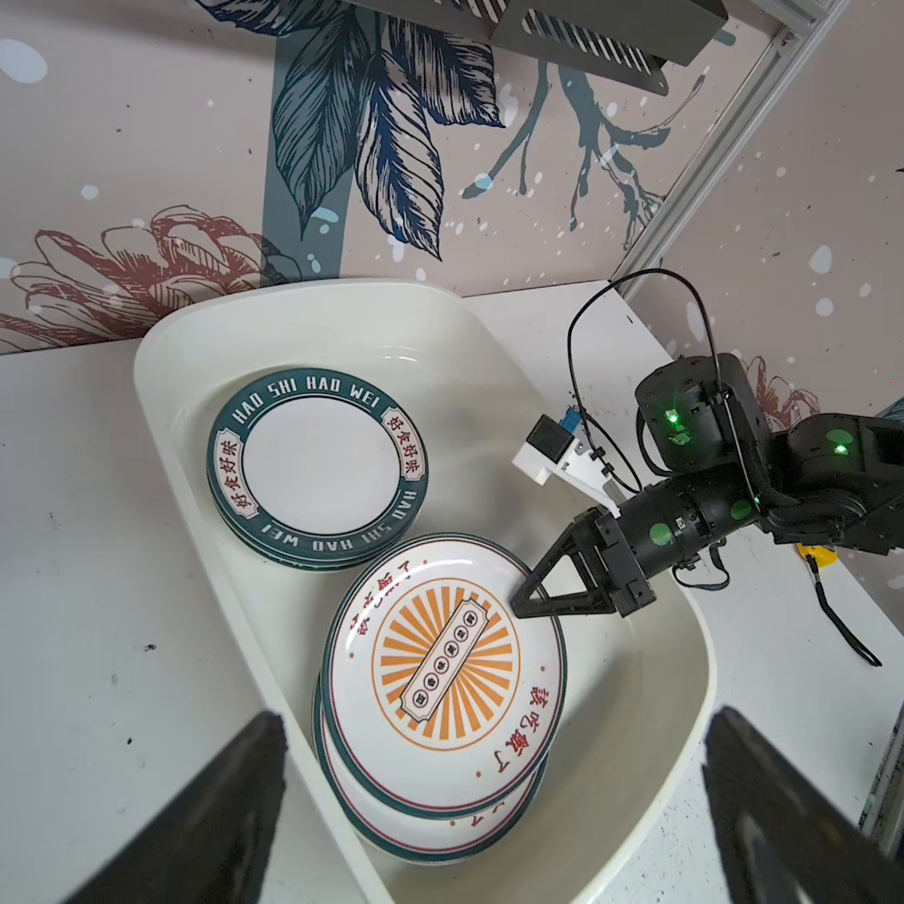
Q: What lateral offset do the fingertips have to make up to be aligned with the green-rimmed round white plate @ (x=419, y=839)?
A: About 47 millimeters left.
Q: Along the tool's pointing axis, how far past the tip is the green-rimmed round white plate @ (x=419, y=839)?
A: 118 millimeters ahead.
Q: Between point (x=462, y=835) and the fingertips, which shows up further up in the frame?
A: In the frame, the fingertips appear further up.
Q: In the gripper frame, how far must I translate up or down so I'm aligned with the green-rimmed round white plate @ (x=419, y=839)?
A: A correction of 268 millimeters down.
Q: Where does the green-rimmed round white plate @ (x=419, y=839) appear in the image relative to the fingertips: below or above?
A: The green-rimmed round white plate @ (x=419, y=839) appears below the fingertips in the image.
